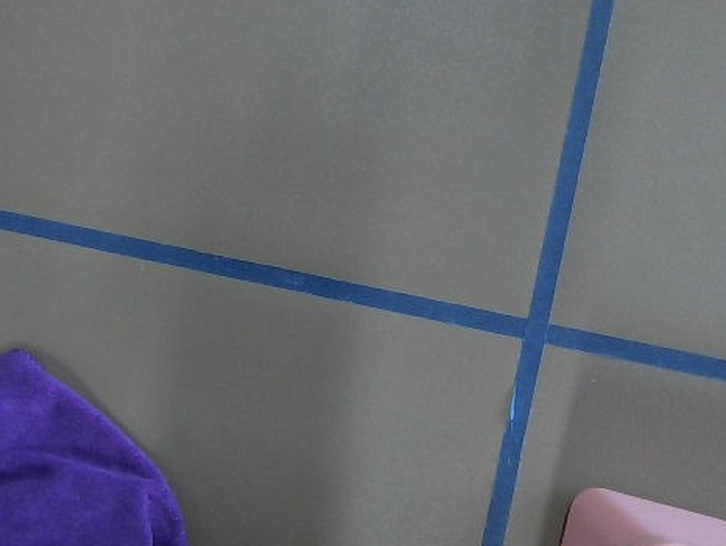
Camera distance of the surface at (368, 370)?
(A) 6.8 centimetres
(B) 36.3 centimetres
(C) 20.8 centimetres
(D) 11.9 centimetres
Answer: (B) 36.3 centimetres
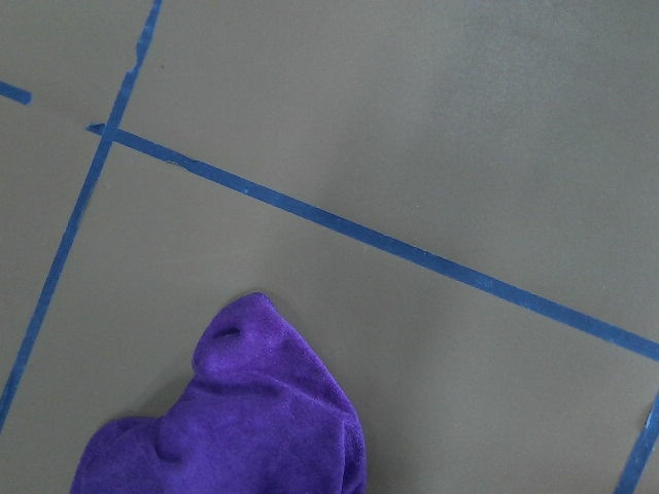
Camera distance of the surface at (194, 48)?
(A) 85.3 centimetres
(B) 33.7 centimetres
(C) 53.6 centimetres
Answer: (B) 33.7 centimetres
